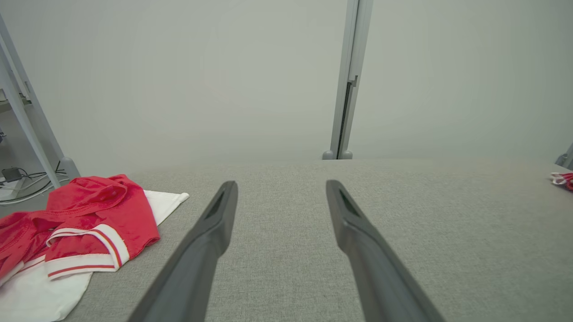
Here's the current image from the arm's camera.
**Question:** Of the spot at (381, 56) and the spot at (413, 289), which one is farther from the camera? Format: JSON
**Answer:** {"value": "spot at (381, 56)"}

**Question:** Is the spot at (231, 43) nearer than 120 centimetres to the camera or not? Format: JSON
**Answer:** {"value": true}

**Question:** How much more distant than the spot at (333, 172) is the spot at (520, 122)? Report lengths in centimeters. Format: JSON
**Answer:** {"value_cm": 36.6}

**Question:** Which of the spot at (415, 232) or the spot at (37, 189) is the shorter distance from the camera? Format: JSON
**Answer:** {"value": "spot at (415, 232)"}

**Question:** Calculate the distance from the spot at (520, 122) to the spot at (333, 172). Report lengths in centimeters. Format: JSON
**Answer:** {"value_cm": 89.7}

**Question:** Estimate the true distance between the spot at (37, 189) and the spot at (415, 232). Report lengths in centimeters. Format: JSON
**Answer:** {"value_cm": 161.2}

